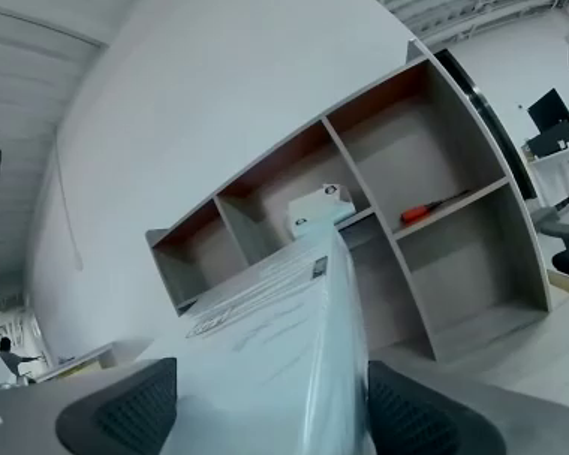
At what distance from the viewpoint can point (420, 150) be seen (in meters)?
0.483

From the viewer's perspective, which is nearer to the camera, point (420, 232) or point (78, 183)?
point (420, 232)

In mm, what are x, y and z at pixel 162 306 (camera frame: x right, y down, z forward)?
(-514, 323, 837)

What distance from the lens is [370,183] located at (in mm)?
528

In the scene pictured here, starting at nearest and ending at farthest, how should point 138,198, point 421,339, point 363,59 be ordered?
point 421,339 < point 363,59 < point 138,198

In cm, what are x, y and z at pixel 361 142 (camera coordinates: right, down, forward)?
(18.8, -20.9, 53.3)

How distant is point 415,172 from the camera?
0.489 m

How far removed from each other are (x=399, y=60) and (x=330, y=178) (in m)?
0.359

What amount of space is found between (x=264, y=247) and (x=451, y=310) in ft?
1.663

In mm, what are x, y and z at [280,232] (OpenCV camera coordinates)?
(-10, 14, 621)

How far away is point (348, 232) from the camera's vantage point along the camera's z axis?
53.8 cm

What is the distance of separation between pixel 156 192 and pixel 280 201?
20.98 inches

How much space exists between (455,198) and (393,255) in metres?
0.189

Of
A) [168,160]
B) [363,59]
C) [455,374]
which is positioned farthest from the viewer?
[168,160]

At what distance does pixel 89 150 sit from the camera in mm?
1061

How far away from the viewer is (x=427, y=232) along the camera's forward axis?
48.1cm

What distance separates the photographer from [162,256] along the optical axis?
663mm

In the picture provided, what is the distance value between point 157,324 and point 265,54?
1.109 metres

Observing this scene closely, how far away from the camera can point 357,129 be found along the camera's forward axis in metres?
0.535

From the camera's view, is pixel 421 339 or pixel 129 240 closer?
pixel 421 339

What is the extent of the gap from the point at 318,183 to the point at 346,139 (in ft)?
0.425

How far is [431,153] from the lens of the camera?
1.552ft

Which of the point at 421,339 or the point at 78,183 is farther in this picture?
the point at 78,183
